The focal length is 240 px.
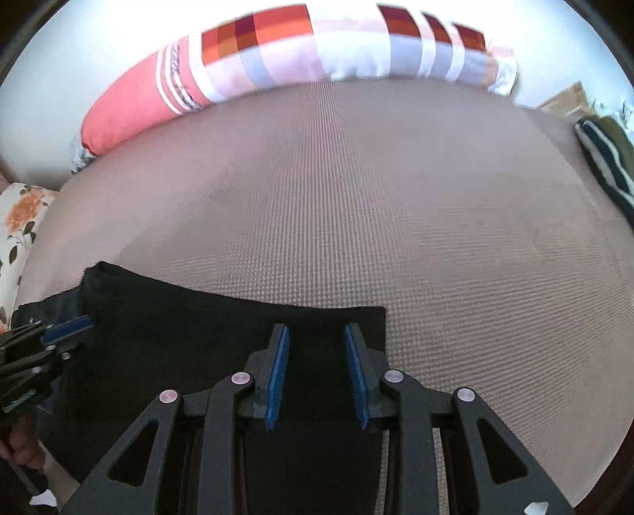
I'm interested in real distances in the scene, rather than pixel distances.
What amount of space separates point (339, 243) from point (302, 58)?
0.301 m

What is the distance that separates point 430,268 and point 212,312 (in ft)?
0.486

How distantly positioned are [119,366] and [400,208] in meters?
0.257

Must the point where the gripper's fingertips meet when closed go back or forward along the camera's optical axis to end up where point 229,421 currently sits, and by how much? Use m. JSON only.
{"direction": "back", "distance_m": 0.071}

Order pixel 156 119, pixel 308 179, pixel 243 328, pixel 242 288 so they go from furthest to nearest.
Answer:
pixel 156 119, pixel 308 179, pixel 242 288, pixel 243 328

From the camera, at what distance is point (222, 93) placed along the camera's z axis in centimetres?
30.5

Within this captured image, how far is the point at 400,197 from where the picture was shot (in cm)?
18.2

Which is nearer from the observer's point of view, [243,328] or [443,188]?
[243,328]

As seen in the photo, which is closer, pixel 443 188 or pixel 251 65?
pixel 443 188

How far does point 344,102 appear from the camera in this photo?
268mm

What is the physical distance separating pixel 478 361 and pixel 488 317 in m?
0.030

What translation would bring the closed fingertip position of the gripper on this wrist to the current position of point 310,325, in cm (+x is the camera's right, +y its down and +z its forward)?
(-0.3, -0.4, 0.8)

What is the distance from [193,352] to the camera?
0.138m

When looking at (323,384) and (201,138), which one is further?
(201,138)

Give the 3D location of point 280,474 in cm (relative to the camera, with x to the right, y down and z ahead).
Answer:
(-1.8, 11.2, 9.7)

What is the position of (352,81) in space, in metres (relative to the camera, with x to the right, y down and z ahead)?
(0.061, -0.298, 0.302)

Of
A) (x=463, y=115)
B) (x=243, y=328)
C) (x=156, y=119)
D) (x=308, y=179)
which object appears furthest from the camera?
(x=156, y=119)

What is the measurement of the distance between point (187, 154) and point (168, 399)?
302 mm

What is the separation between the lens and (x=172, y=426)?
2.10 inches

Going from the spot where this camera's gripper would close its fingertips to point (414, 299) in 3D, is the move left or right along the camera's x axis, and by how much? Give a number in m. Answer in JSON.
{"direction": "right", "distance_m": 0.062}

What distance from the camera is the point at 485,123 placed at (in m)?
0.226

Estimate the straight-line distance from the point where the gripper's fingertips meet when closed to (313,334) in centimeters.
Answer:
0.6

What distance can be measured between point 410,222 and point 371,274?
53 millimetres

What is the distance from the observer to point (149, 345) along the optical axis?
0.469ft

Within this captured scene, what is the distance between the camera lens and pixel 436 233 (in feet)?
0.536

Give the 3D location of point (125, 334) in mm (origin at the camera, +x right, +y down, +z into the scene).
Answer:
(-152, 53, 148)

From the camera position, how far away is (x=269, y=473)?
0.319 ft
